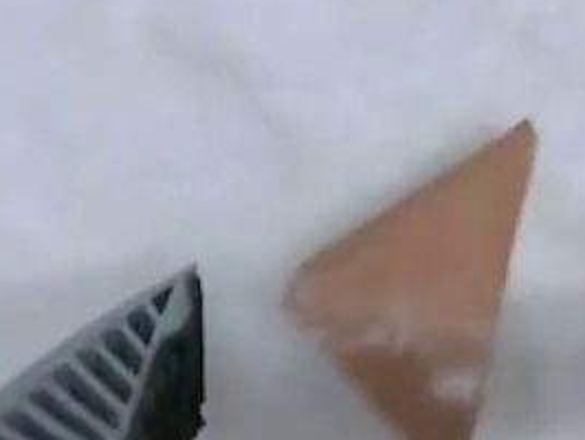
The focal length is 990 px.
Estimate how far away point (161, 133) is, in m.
0.122
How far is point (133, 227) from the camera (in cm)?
12.7
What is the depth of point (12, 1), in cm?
11.7
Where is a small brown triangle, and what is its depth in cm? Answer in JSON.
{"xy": [421, 293], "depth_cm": 12.3}
